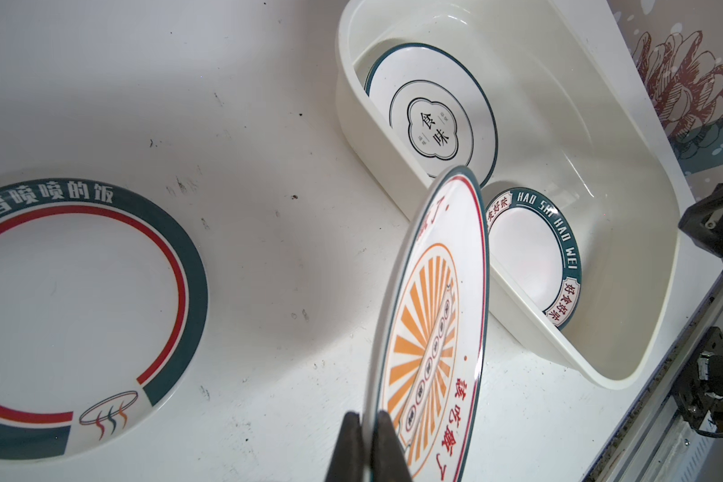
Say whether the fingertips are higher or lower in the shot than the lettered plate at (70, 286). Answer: In the shot, the fingertips appear lower than the lettered plate at (70, 286).
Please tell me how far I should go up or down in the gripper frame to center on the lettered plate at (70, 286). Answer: It's 3.6cm down in the gripper's frame.
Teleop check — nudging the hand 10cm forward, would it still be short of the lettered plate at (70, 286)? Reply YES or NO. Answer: YES.
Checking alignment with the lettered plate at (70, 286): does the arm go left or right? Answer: From what I can see, left.
